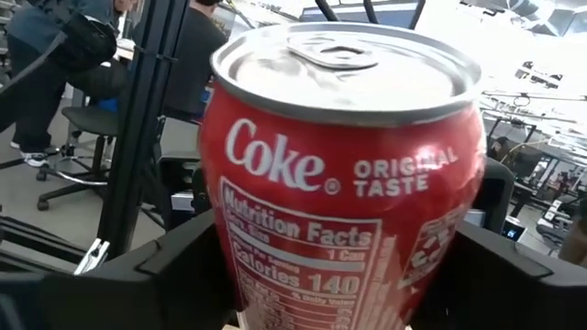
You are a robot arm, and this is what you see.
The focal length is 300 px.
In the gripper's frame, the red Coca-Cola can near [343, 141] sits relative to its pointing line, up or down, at 42 mm up.
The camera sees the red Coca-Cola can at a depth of 52 mm.
